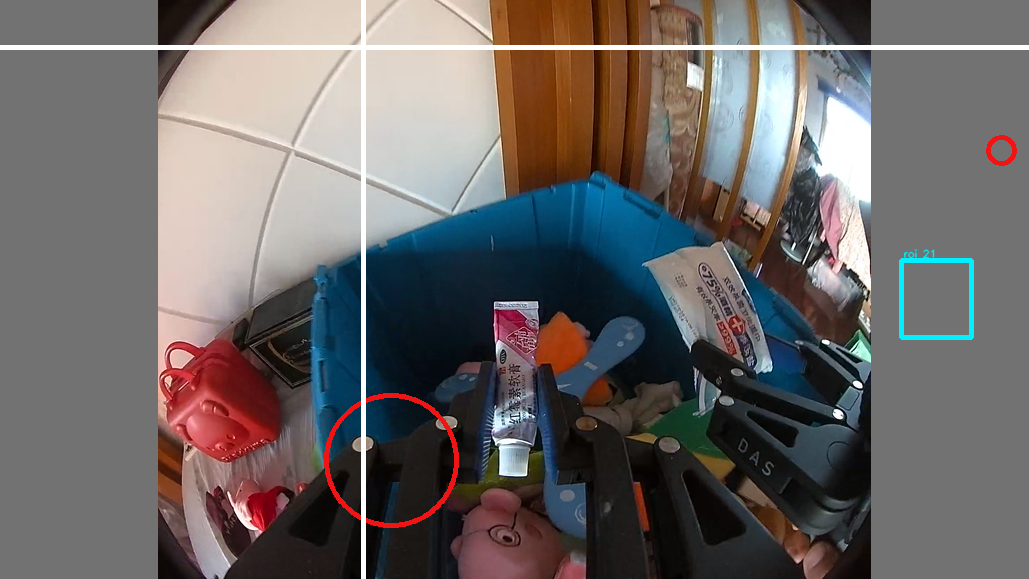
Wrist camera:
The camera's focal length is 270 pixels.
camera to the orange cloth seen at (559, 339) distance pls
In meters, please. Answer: 0.320 m
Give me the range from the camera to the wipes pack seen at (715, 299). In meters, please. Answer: 0.137 m
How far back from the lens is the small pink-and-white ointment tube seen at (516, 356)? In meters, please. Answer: 0.125 m
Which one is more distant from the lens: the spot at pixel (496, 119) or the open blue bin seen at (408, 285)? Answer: The spot at pixel (496, 119)
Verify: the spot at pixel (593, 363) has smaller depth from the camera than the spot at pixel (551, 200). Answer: Yes
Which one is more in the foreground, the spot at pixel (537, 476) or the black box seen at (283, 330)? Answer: The spot at pixel (537, 476)
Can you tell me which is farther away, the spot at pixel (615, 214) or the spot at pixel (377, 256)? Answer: The spot at pixel (615, 214)
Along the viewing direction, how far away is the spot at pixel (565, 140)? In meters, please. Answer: 0.544 m
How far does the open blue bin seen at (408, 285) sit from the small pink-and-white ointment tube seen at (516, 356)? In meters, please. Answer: 0.244 m
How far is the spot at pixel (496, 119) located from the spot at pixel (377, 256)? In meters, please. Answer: 0.474 m
